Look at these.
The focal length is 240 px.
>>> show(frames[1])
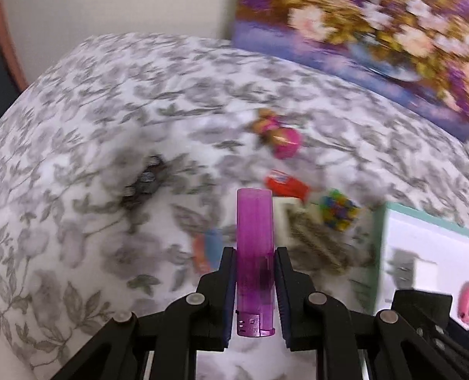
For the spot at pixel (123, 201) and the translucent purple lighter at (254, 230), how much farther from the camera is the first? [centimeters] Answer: Approximately 11.3 cm
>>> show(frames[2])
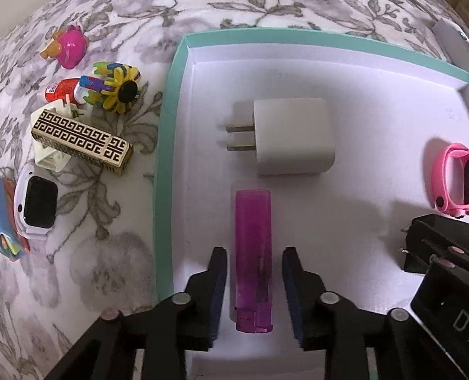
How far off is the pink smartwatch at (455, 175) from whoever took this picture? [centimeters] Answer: Approximately 13.0 cm
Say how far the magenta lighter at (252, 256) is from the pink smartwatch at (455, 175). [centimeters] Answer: Approximately 17.7 cm
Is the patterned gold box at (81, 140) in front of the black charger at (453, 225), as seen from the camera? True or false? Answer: False
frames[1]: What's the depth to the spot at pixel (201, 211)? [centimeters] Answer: Approximately 25.8 cm
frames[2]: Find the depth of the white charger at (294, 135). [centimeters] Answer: Approximately 11.6 cm
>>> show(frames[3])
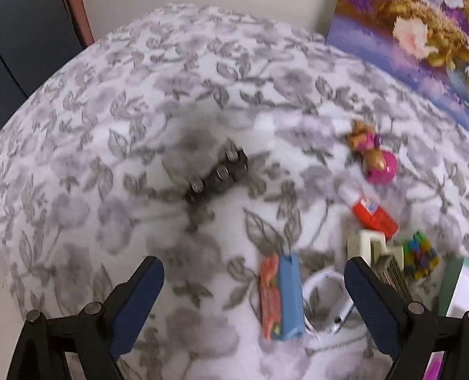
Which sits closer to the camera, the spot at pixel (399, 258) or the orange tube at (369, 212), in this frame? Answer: The spot at pixel (399, 258)
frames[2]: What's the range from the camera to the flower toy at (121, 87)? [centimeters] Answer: Approximately 14.0 cm
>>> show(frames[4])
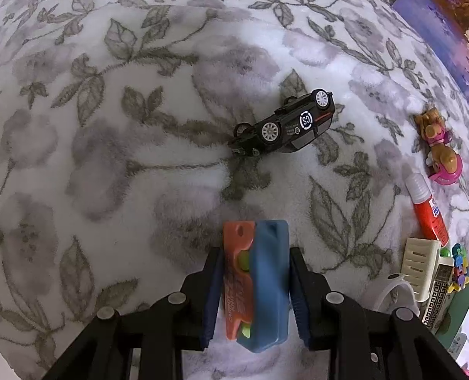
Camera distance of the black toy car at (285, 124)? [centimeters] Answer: Approximately 12.1 cm
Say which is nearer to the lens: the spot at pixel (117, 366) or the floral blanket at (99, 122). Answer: The spot at pixel (117, 366)
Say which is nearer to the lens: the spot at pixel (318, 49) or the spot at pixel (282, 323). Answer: The spot at pixel (282, 323)
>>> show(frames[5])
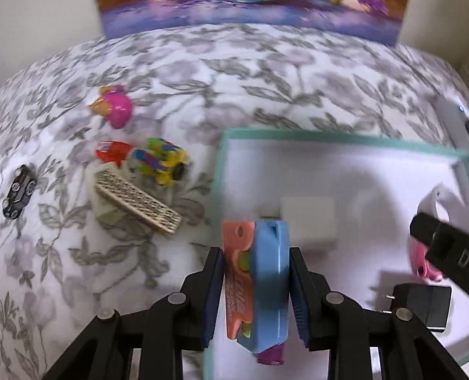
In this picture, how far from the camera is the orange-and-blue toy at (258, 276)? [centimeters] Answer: Approximately 9.7 cm
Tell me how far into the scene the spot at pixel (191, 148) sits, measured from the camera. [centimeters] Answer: Approximately 23.3 cm
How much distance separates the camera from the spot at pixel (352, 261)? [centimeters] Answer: Approximately 17.3 cm
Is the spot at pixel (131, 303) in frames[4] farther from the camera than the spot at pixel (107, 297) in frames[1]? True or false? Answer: False
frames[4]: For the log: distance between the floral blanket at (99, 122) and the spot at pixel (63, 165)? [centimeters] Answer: Approximately 3.7 cm
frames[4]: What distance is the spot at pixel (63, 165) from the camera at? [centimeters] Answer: Approximately 12.5 cm
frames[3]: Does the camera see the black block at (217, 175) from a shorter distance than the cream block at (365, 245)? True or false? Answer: False
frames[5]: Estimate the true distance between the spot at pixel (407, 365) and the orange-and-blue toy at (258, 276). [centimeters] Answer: Approximately 7.0 cm
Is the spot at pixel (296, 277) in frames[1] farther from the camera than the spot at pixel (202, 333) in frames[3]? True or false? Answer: False
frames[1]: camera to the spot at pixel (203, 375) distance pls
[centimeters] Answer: Approximately 17.3 cm
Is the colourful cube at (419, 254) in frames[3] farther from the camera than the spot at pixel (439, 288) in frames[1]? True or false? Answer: False
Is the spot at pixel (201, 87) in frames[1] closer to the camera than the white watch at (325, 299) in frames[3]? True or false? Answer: False
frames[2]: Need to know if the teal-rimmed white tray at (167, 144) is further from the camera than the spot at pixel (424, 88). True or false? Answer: False
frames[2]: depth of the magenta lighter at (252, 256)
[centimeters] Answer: Approximately 11.7 cm
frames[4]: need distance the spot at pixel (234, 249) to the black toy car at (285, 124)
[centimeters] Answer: Approximately 7.1 cm
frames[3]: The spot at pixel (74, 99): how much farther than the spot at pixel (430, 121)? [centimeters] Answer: Approximately 6.2 cm
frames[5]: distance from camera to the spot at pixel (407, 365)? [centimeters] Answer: Approximately 3.8 cm
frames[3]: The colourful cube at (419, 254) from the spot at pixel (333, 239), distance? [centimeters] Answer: Approximately 9.0 cm
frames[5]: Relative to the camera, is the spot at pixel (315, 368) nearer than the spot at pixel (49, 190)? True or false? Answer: True
